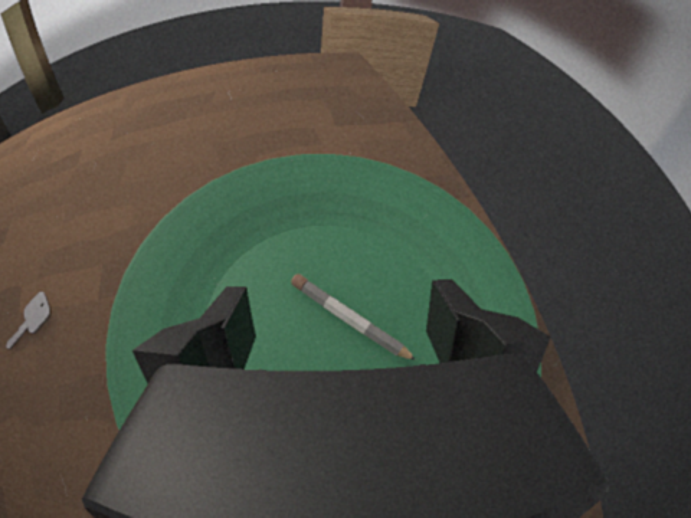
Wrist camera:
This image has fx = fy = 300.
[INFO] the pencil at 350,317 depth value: 0.170 meters.
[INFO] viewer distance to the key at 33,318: 0.140 meters.
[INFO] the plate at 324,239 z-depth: 0.204 meters.
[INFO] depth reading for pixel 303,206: 0.211 meters.
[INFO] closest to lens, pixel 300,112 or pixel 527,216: Pixel 300,112.
